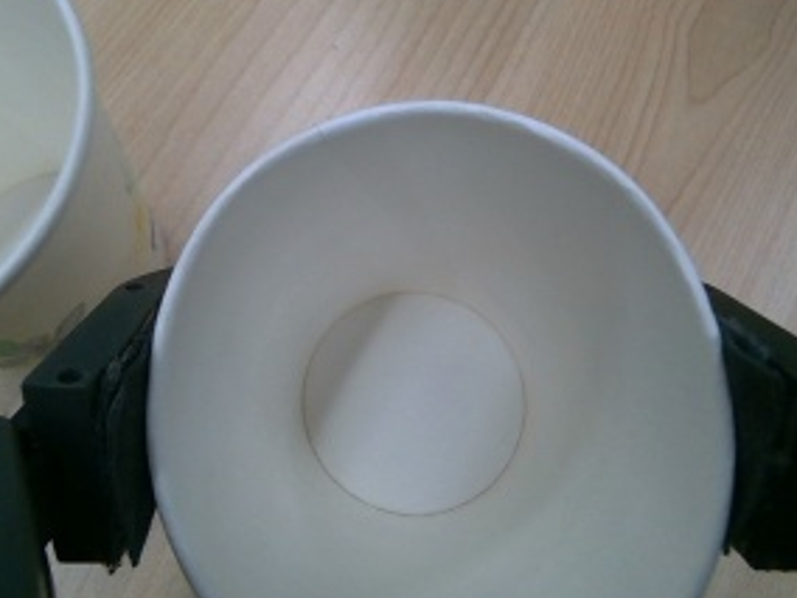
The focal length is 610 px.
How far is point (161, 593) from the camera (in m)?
0.143
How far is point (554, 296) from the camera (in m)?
0.097
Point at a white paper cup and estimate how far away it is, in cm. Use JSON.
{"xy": [441, 430], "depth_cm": 13.0}
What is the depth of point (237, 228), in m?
0.080
